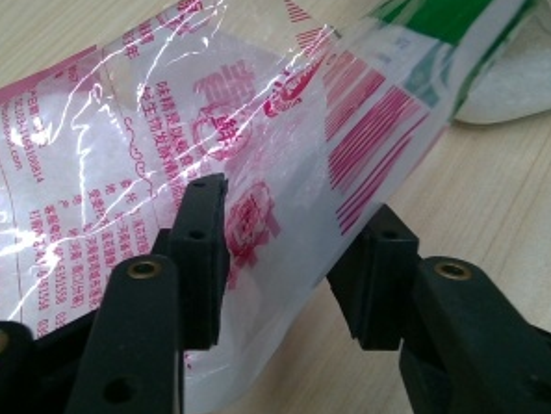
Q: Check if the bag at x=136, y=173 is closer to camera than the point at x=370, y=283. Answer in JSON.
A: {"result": false}
